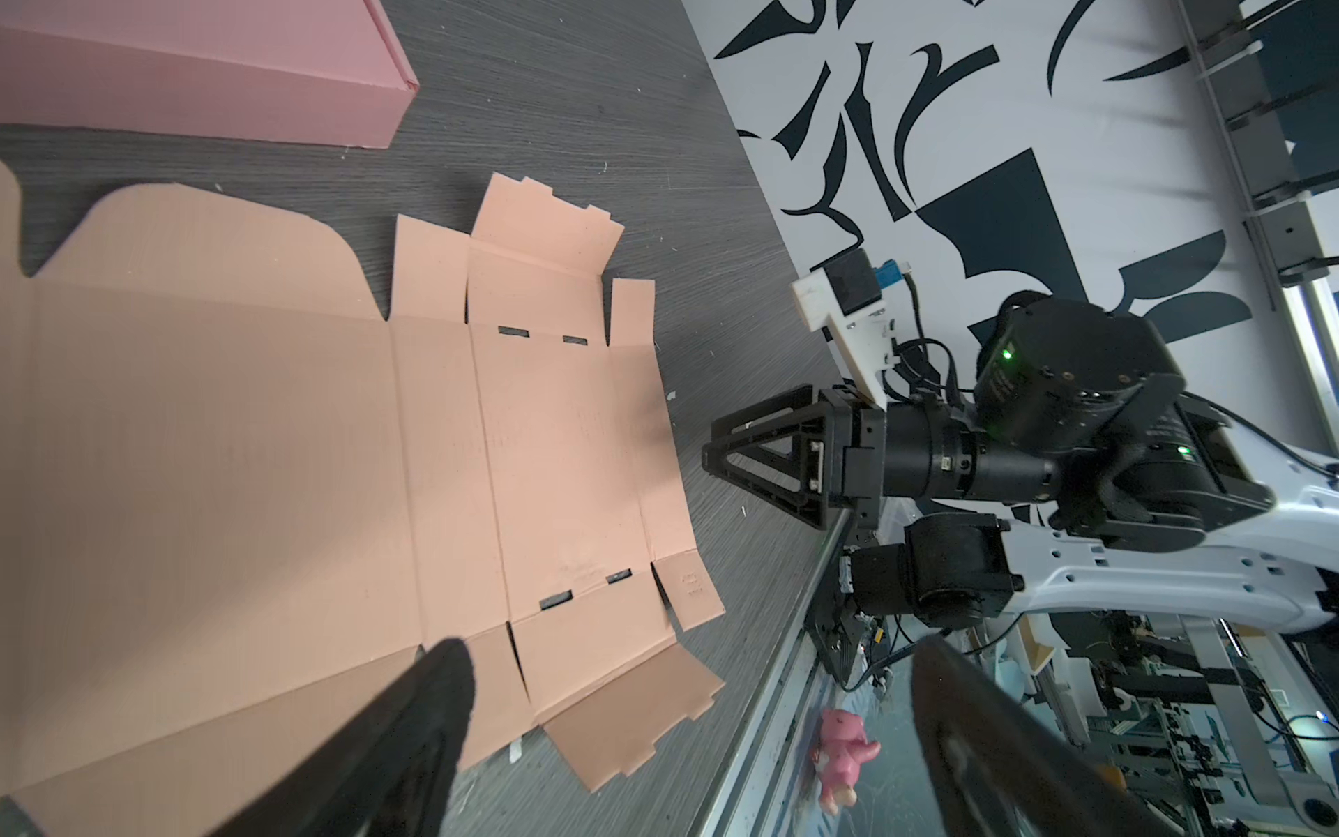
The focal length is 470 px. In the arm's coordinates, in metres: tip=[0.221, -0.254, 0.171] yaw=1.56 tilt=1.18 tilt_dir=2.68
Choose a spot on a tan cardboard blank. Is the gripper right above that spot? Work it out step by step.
Tan cardboard blank: at (607, 734)
Going straight down, the gripper lands at: (393, 682)
Offset right in the picture ≈ 0.085 m
Offset up in the picture ≈ -0.020 m
Picture right, in the arm's axes = (cos(yaw), sin(yaw)) = (cos(1.56), sin(1.56)) = (0.011, 1.000)
Picture up, in the arm's axes = (-sin(yaw), cos(yaw)) = (-1.000, 0.011)
Move = offset right × picture right + offset up × picture up = 0.085 × (0.011, 1.000) + (-0.020) × (-1.000, 0.011) = (0.021, 0.085) m
New position = tip + move = (0.221, -0.254) + (0.021, 0.085) = (0.242, -0.169) m
Distance to move = √(0.021² + 0.085²) = 0.088 m
Lined up (within 0.02 m)? 0.088 ≥ 0.02, so no
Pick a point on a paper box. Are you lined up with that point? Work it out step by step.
Paper box: at (290, 71)
Going straight down, the gripper lands at: (393, 682)
Offset right in the picture ≈ -0.110 m
Offset up in the picture ≈ 0.198 m
Picture right, in the arm's axes = (cos(yaw), sin(yaw)) = (cos(1.56), sin(1.56)) = (0.011, 1.000)
Picture up, in the arm's axes = (-sin(yaw), cos(yaw)) = (-1.000, 0.011)
Move = offset right × picture right + offset up × picture up = -0.110 × (0.011, 1.000) + 0.198 × (-1.000, 0.011) = (-0.199, -0.108) m
New position = tip + move = (0.221, -0.254) + (-0.199, -0.108) = (0.022, -0.362) m
Distance to move = √((-0.199)² + (-0.108)²) = 0.226 m
Lined up (within 0.02 m)? 0.226 ≥ 0.02, so no
